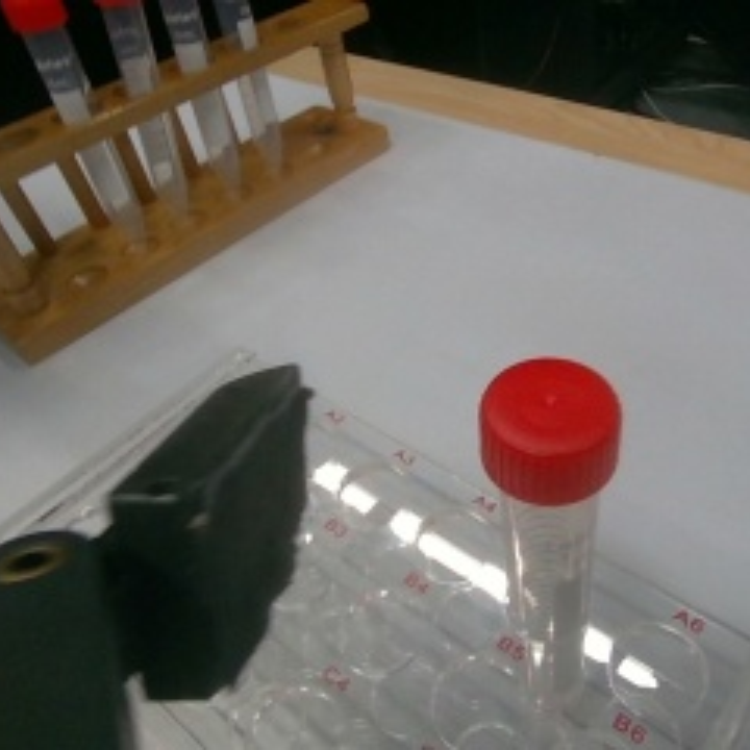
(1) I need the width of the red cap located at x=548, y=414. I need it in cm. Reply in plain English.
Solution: The red cap located at x=548, y=414 is roughly 1.9 centimeters across.
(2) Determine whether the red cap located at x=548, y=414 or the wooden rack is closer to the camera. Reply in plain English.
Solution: Comparing the red cap located at x=548, y=414 and the wooden rack, the smaller distance from the camera belongs to the red cap.
